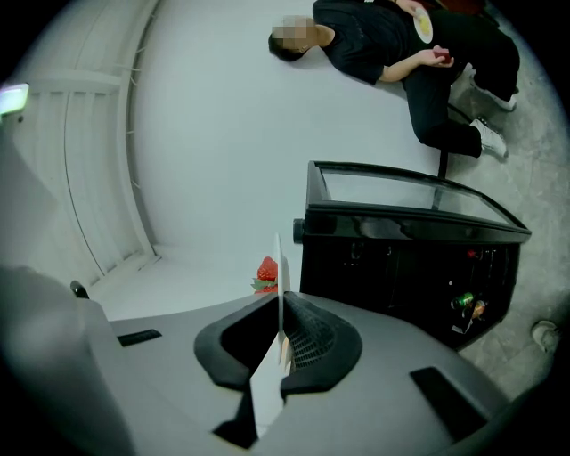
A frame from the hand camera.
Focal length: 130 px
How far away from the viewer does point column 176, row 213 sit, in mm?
It's 1002 mm away.
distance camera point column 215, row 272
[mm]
Somewhere near 1071 mm.
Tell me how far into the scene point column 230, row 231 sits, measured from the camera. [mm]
Around 1003 mm.
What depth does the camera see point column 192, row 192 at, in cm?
Approximately 90.4 cm.
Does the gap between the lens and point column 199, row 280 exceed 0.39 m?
yep
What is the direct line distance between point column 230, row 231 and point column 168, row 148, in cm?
I get 83.7 cm.
